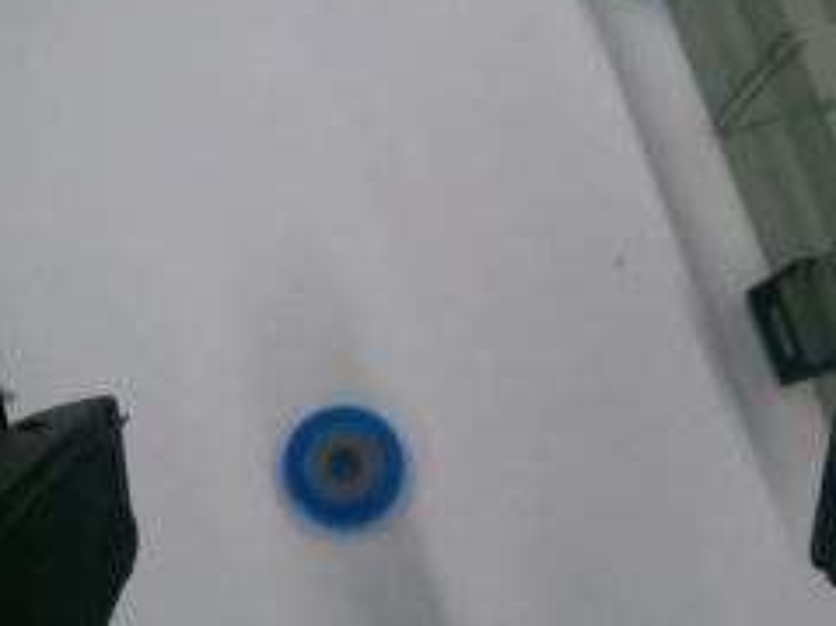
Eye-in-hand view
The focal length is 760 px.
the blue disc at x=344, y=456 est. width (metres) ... 0.029
